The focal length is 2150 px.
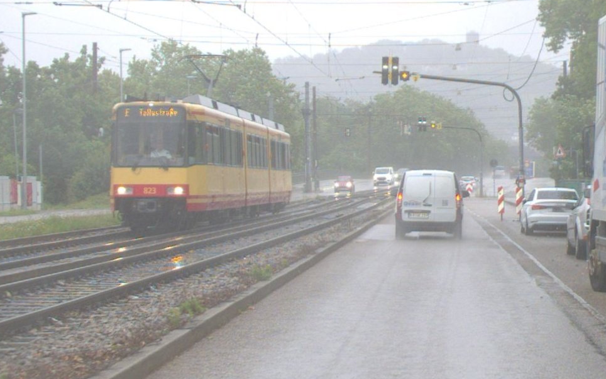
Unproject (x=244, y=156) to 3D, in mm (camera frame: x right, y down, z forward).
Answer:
(-1736, -979, 64222)

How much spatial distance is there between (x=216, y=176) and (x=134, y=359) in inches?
1651

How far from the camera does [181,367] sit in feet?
56.7

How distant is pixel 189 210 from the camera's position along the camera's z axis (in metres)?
59.7

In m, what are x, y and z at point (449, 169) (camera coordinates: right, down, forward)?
(3.75, -0.51, 55.16)

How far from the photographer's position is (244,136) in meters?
64.2

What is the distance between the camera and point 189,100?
58027 mm

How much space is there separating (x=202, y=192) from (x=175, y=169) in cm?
95

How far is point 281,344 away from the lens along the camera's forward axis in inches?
774

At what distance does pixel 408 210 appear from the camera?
5498 centimetres

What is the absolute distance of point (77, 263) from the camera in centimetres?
3433

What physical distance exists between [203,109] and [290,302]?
32429mm

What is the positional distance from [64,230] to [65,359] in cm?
3727

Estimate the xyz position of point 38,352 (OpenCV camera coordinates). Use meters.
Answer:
(-2.19, 1.34, 17.96)

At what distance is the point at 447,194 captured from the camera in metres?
55.0

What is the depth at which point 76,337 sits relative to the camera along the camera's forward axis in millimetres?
19054
